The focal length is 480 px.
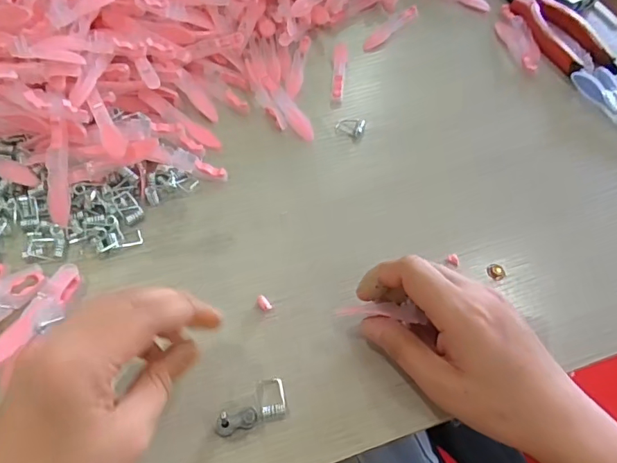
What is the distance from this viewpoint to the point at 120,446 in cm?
20.5

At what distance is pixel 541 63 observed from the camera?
17.84 inches

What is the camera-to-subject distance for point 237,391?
0.944 ft

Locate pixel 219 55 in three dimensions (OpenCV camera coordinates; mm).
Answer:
(-80, -158, 434)

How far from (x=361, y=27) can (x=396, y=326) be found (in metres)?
0.32

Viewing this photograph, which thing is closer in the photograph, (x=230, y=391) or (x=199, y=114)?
(x=230, y=391)

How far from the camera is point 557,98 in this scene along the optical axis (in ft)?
1.44

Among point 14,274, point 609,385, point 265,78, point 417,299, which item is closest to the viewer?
point 417,299

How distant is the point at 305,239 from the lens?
0.35 meters

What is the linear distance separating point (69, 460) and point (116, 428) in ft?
0.07

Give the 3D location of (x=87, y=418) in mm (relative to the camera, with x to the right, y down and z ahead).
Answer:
(-90, 76, 193)

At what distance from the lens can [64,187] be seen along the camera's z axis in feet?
1.10

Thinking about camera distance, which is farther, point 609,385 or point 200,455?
point 609,385

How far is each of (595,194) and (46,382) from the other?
1.336 ft

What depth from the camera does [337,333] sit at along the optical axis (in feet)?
1.01

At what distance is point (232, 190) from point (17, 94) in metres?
0.17

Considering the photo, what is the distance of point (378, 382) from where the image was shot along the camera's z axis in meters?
0.29

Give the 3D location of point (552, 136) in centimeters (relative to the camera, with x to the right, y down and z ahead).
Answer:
(21.2, -8.2, 42.9)

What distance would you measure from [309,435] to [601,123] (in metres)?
0.36

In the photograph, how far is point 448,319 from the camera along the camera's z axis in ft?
0.84

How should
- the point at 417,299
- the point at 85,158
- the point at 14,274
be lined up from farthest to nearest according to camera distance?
the point at 85,158
the point at 14,274
the point at 417,299

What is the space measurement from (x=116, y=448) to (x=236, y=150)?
0.801ft

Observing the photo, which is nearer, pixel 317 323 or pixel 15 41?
pixel 317 323
